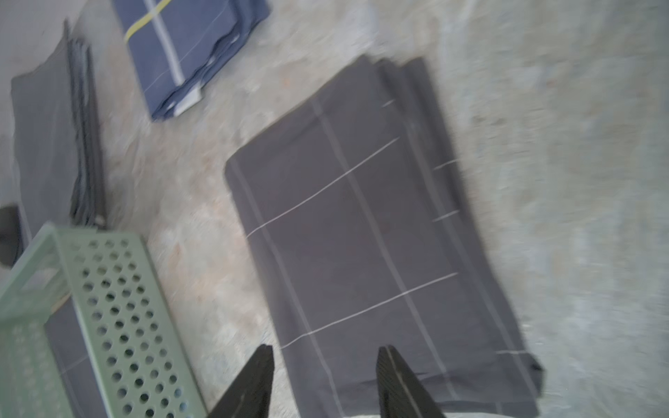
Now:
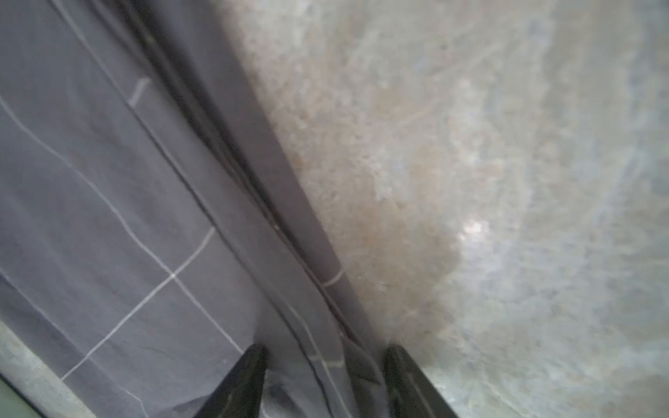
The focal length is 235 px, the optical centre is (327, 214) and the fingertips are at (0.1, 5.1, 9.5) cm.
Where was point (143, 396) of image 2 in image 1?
[337, 370]
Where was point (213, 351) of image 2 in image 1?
[412, 346]
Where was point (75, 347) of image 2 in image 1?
[304, 326]
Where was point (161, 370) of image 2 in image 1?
[364, 353]
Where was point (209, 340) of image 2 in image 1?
[413, 338]
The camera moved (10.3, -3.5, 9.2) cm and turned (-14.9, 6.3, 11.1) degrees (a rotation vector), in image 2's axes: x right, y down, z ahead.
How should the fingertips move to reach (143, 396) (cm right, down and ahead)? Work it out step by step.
In image 1: (337, 370)
Lens distortion: small
Corrected for the turn = (337, 370) rotated by (14.9, -6.3, -11.1) degrees = (332, 292)
Shift in x = 332 - 143 = 189 px
Pixels from centre = 332 - 327 = 5 px
Depth = (focal length * move right - pixels from centre * move ahead) / shift = (235 * 10.3 - 5 * 9.2) / 189 = (2420.5 - 46) / 189 = 2374.5 / 189 = 12.6 cm
Right of the camera: about -10.0 cm
Down from the camera: about 9.1 cm
Offset = (right, down, depth) - fingertips = (-10.0, 9.1, 12.6) - (0.1, 5.1, 9.5) = (-10.1, 4.0, 3.1) cm
Would closing now pinch that exact spot? no
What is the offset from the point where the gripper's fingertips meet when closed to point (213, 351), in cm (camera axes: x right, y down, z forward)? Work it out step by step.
In image 1: (412, 346)
Lens distortion: small
Corrected for the turn = (412, 346) rotated by (14.9, -6.3, -11.1) degrees = (393, 258)
Shift in x = 393 - 213 = 180 px
Pixels from centre = 393 - 327 = 66 px
Depth = (focal length * move right - pixels from centre * move ahead) / shift = (235 * 10.3 - 66 * 9.2) / 180 = (2420.5 - 607.2) / 180 = 1813.3 / 180 = 10.1 cm
Right of the camera: about -4.9 cm
Down from the camera: about 5.5 cm
Offset = (right, down, depth) - fingertips = (-4.9, 5.5, 10.1) - (0.1, 5.1, 9.5) = (-5.0, 0.4, 0.6) cm
Would closing now pinch that exact spot? maybe
